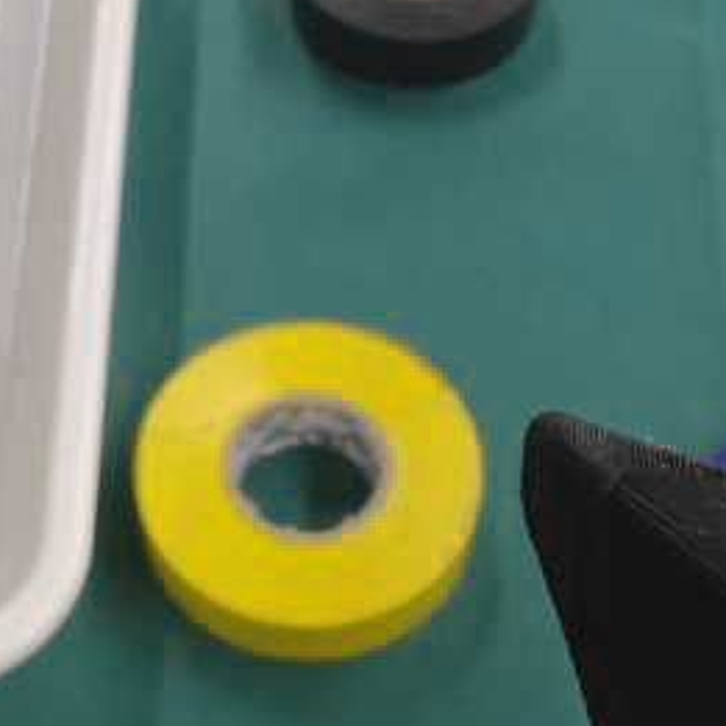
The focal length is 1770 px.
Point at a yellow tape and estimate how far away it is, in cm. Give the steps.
Location: (279, 593)
Opposite edges: (137, 492), (482, 492)
Apparent size = 482 − 137 = 345 px
Physical size ≈ 7.4 cm
Distance from the camera = focal length × physical size / apparent size = 1770 × 7.4 / 345 = 38.0 cm
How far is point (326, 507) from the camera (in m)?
0.40
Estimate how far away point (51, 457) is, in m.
0.36
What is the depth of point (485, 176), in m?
0.44
